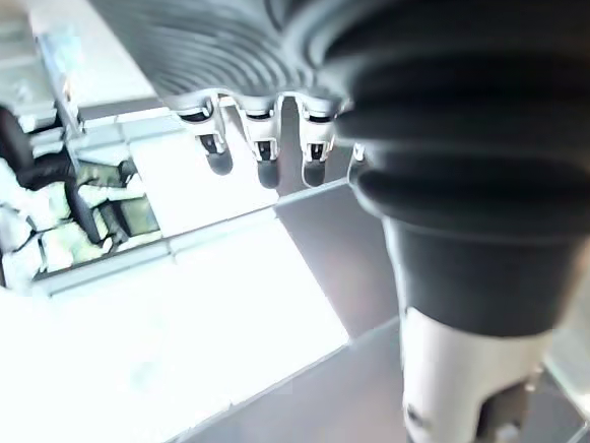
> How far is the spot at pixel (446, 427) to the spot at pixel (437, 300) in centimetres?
Around 3.3 centimeters
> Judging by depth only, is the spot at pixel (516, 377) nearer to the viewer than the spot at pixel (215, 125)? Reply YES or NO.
YES
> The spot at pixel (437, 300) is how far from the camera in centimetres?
Around 6.8 centimeters
